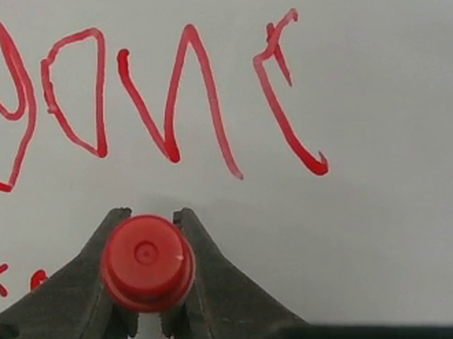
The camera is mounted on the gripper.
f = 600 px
> How wide is the red end cap, so I know how far to open the claw?
1.5 centimetres
> Depth of the red end cap from the viewer?
(A) 14.4 centimetres
(B) 10.2 centimetres
(C) 7.3 centimetres
B
